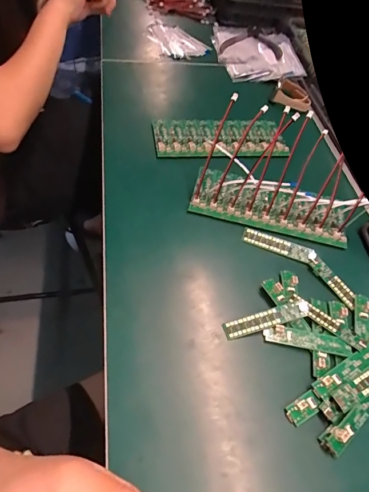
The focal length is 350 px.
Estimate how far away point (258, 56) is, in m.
0.676
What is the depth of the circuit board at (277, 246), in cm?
41.0
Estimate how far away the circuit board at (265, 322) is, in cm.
35.4
